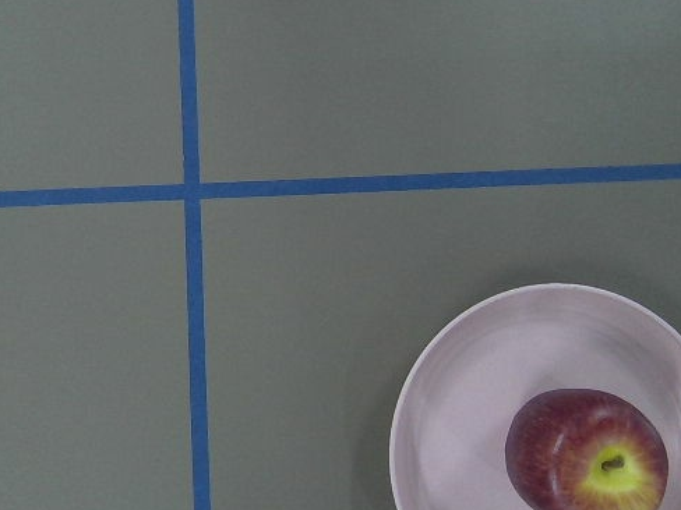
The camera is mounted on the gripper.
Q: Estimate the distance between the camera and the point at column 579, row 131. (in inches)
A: 17
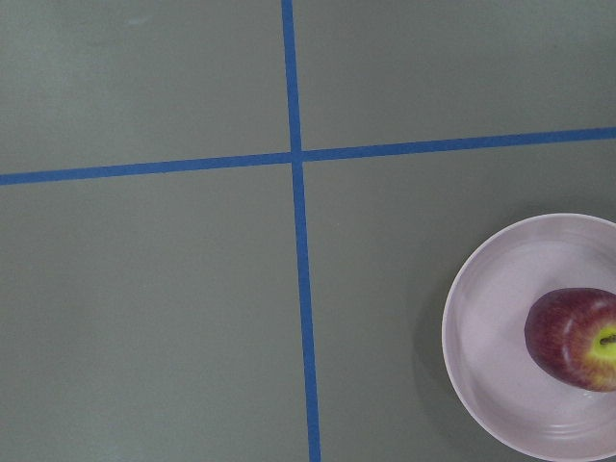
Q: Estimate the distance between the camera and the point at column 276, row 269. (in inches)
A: 16
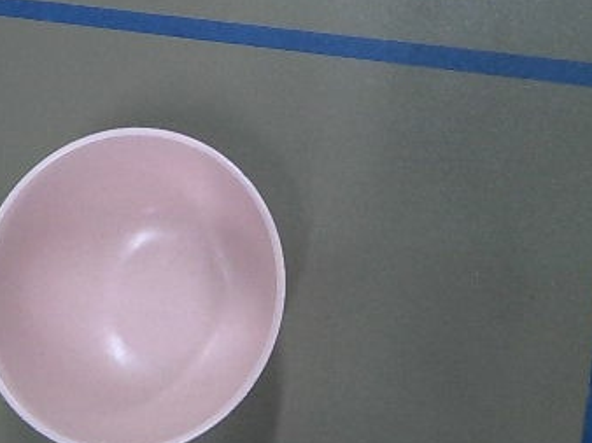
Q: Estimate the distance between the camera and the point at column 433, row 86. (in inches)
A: 14
